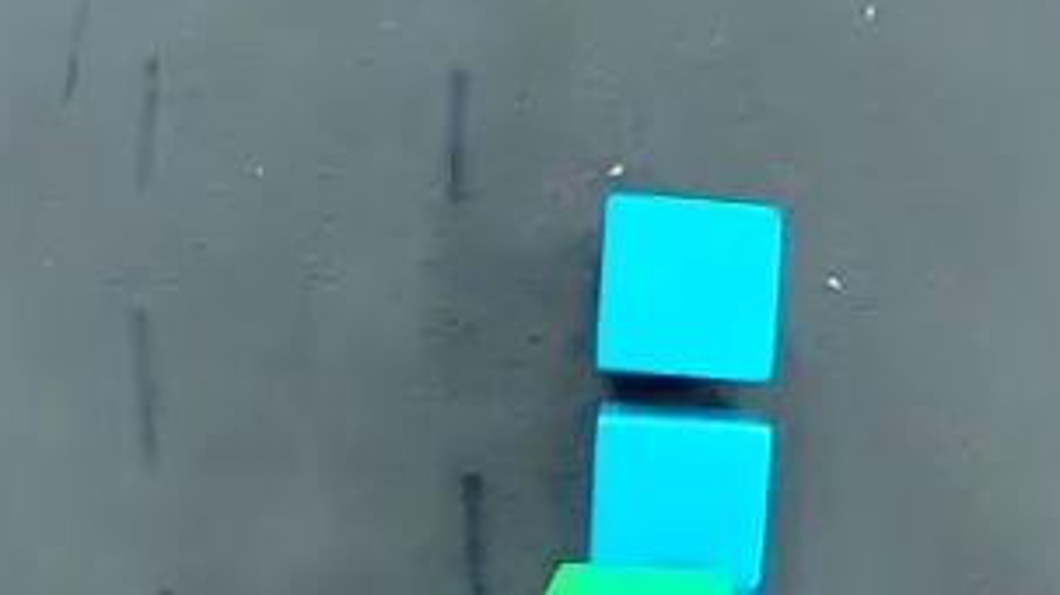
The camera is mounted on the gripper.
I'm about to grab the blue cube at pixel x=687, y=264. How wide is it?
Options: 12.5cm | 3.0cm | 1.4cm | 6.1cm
3.0cm
